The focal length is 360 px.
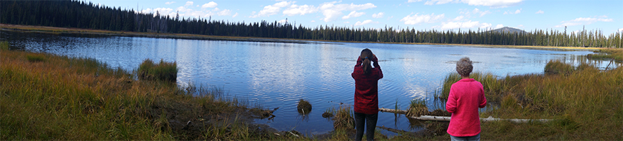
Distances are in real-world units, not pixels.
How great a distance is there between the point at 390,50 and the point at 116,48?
49.0 metres

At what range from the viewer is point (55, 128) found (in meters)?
5.78

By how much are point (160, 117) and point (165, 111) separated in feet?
2.35

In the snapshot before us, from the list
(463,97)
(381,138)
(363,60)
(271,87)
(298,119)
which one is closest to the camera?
(463,97)

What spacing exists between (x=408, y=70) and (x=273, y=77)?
11.9m

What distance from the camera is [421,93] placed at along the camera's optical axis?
1571cm

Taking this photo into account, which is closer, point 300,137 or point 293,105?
point 300,137

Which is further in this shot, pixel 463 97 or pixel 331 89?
pixel 331 89

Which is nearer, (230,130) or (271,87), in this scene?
(230,130)

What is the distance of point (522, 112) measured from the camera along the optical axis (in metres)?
9.12

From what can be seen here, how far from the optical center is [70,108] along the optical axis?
7047 mm

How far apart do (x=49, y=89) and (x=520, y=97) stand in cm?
1386

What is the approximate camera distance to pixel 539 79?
16.3 metres

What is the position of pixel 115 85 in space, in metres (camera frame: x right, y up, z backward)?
(-5.30, -0.40, -9.70)

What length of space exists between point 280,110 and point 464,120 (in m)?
7.37

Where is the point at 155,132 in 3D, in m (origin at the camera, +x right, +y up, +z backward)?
(-3.04, -1.21, -6.96)

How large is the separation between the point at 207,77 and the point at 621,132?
1654 cm

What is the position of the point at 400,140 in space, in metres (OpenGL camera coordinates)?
(1.75, -1.38, -7.03)

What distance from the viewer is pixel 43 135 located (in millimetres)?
5484

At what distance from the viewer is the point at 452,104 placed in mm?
4234

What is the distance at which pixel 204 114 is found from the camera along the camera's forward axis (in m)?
9.09

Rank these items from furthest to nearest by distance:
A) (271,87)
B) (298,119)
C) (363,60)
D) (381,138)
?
(271,87) > (298,119) > (381,138) > (363,60)

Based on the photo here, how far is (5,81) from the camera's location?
7.88 m
